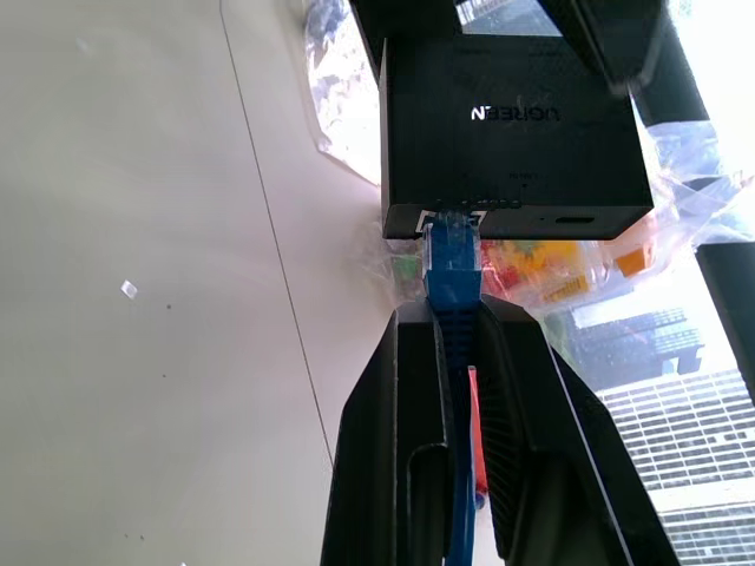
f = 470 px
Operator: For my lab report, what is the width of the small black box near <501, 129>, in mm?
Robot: Something like 53 millimeters.
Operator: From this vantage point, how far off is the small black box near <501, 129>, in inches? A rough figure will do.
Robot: It's roughly 4 inches from the lens.
